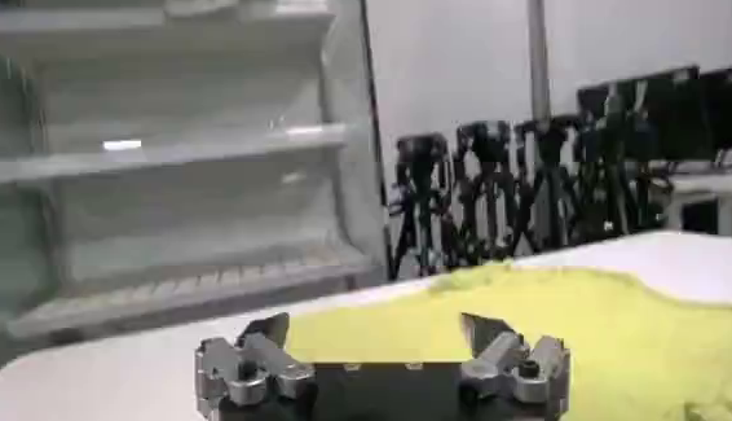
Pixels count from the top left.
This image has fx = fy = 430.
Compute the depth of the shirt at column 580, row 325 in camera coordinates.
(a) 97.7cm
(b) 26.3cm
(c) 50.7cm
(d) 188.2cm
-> (c) 50.7cm
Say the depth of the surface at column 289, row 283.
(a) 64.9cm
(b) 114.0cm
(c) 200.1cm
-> (b) 114.0cm
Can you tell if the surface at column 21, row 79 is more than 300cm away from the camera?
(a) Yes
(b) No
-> (b) No
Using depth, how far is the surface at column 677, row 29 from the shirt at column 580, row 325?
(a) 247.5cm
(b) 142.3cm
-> (a) 247.5cm
